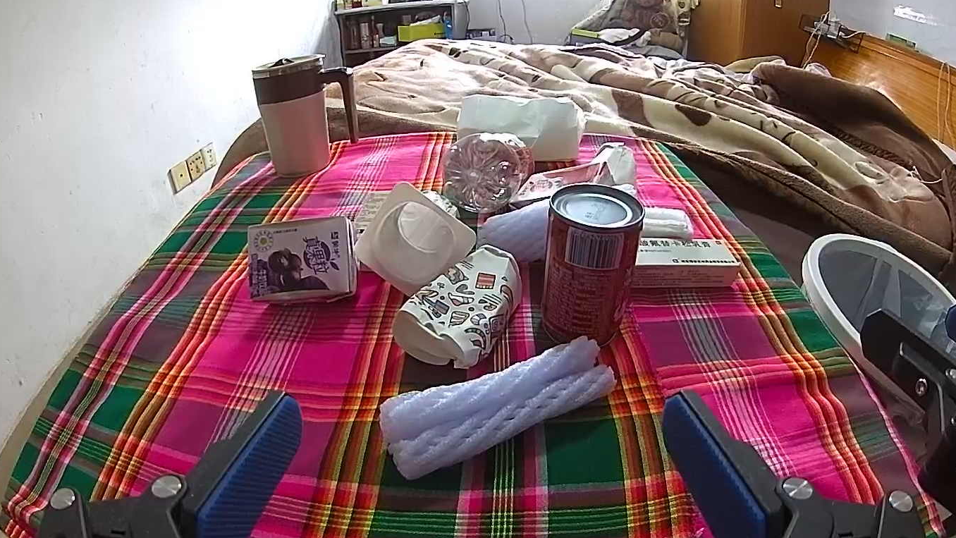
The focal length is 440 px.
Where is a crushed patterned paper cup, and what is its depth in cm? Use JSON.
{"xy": [462, 307], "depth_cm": 24.8}
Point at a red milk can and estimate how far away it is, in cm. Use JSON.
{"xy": [588, 264], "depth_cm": 21.4}
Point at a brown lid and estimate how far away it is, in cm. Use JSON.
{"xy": [290, 86], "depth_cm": 41.0}
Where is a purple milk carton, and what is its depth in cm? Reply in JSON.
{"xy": [300, 261], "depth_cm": 25.8}
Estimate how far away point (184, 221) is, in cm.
38.6
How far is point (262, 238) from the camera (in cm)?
25.6
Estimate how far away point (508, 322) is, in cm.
27.0
